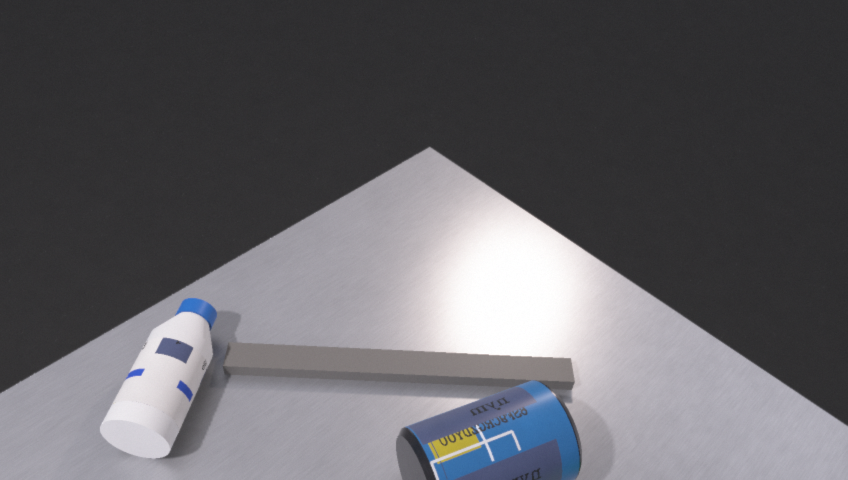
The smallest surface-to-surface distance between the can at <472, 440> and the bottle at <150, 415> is 15.5cm.
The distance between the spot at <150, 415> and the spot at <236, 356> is 9.3cm.
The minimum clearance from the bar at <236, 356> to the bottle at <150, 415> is 1.0cm.
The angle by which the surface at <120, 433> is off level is 90 degrees.
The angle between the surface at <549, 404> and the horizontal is 2 degrees.
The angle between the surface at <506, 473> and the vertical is 43 degrees.
